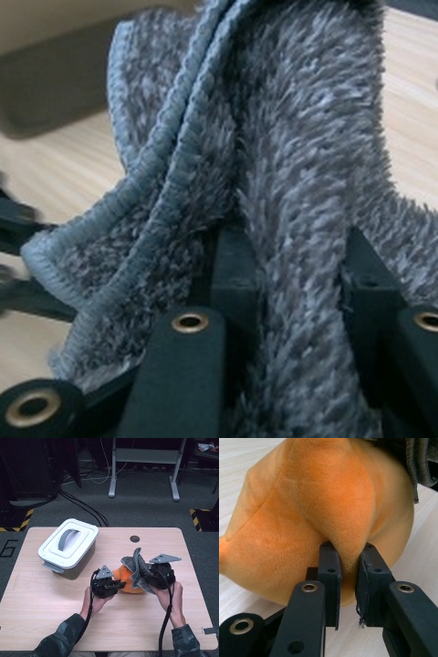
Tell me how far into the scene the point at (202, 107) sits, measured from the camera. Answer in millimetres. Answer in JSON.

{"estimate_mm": 89}

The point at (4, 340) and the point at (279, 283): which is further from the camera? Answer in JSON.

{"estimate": "point at (4, 340)"}

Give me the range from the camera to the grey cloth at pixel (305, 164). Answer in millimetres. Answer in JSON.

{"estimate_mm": 85}

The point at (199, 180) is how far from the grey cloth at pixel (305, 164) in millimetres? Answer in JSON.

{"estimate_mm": 22}

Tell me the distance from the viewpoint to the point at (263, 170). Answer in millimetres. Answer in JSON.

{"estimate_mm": 88}

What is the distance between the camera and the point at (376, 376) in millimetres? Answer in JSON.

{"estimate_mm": 74}

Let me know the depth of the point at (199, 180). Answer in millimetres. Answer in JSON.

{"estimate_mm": 91}

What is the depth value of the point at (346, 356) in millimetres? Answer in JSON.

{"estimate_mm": 73}

